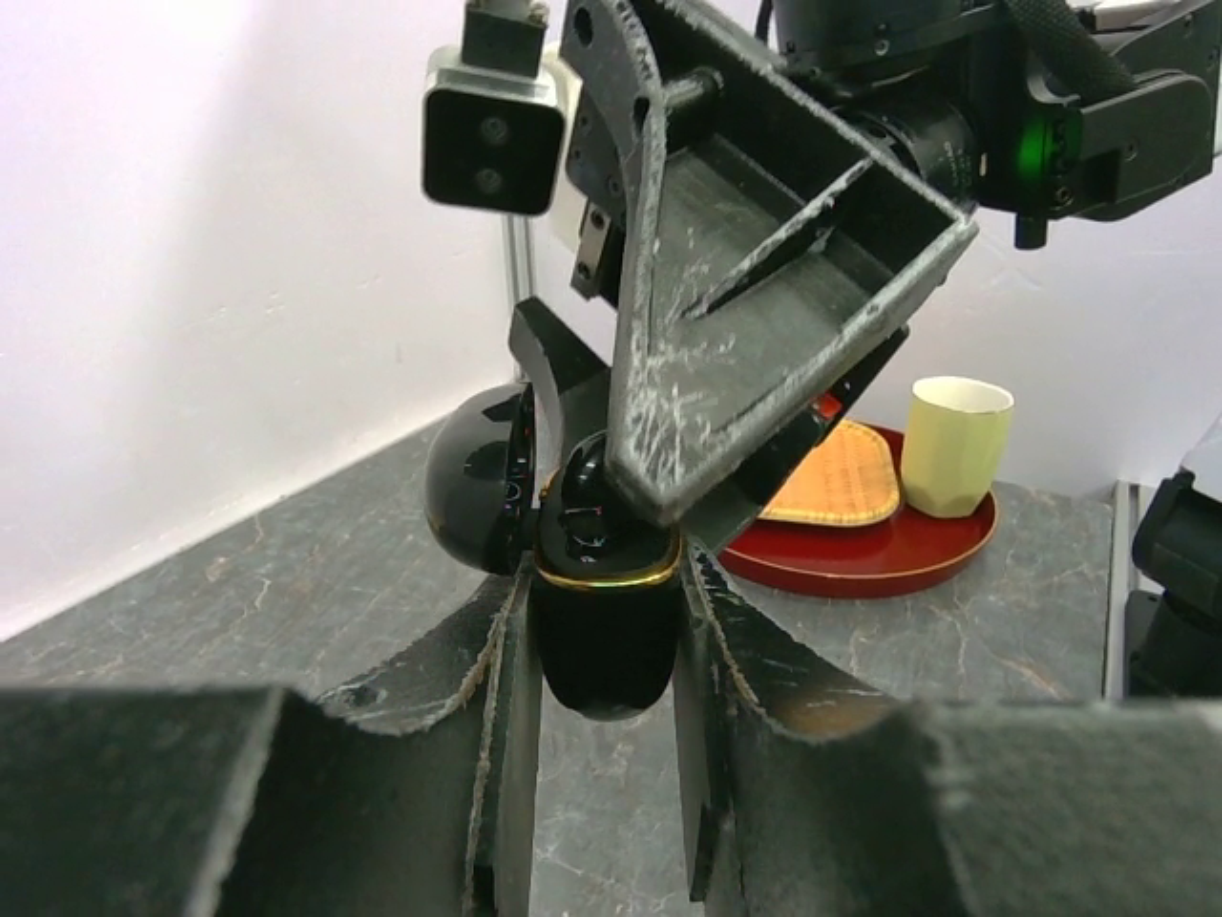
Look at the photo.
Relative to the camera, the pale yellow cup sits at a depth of 63 cm.
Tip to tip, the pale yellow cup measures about 12 cm.
